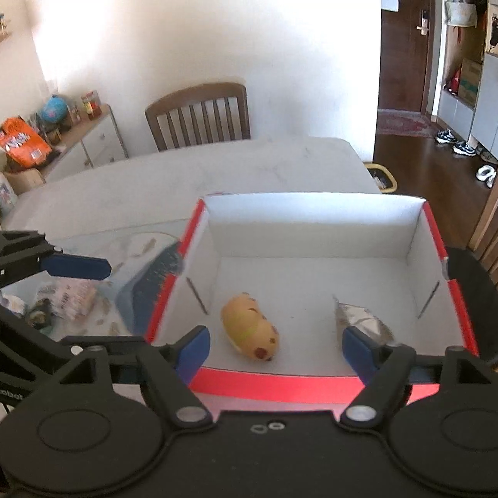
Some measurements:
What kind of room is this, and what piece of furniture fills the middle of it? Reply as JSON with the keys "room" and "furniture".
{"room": "a home dining area", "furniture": "a pale table"}
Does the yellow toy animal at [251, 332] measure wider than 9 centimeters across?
No.
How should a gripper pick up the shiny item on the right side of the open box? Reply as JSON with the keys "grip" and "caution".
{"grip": "pinch it lightly from both sides", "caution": "avoid squeezing hard, as it may crush or tear"}
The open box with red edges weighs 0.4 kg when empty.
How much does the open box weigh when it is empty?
The open box weighs 0.4 kg when empty.
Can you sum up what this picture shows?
Dark gripper parts with blue tips reach toward an open white box with red edges, which holds a yellow item and a silvery one, in a home dining area with a table and a wooden chair.
